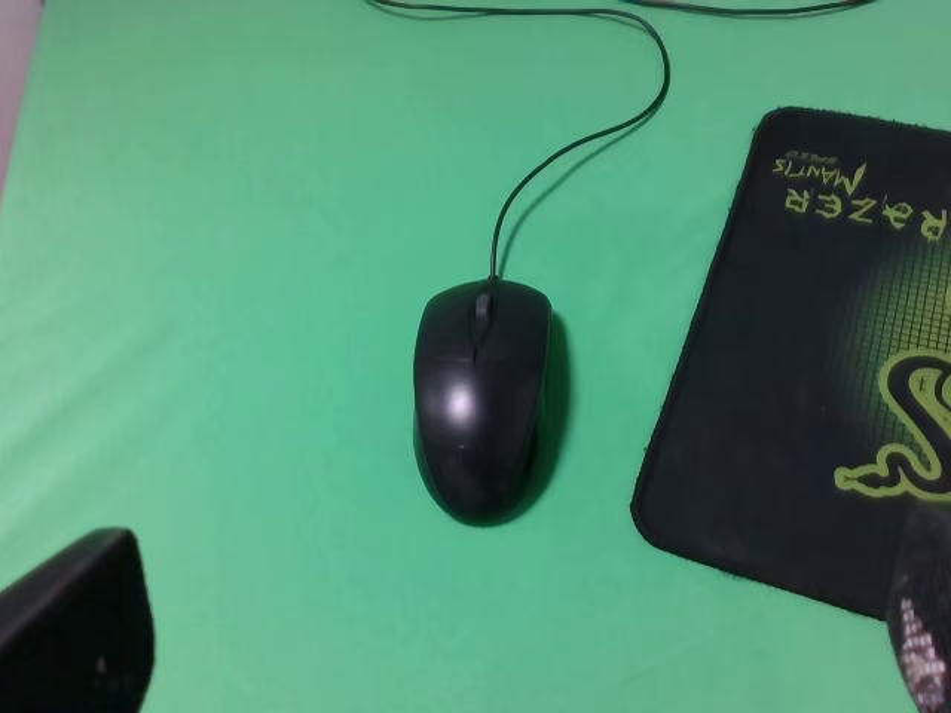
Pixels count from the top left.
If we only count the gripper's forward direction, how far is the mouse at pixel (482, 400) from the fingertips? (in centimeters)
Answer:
approx. 22.1 cm
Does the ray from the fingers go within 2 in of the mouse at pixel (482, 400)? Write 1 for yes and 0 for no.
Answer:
0
